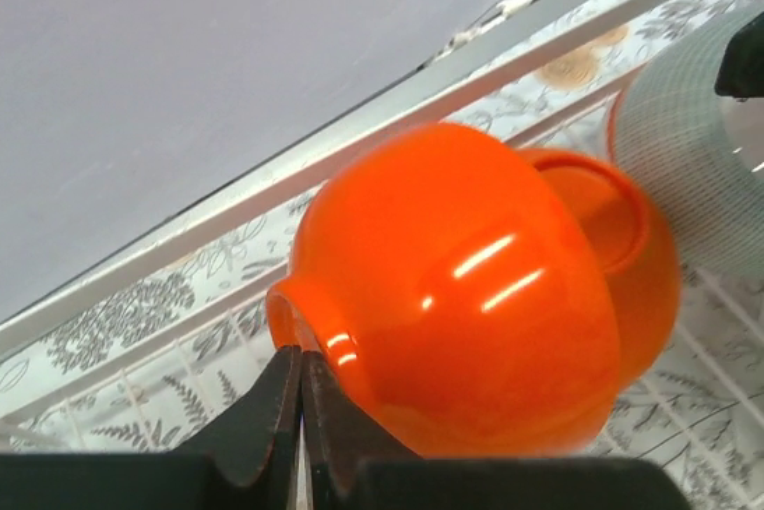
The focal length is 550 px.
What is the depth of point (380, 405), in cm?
13.3
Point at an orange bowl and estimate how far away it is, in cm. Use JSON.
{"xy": [446, 282], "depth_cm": 12.4}
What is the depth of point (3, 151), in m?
0.242
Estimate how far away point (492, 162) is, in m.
0.129
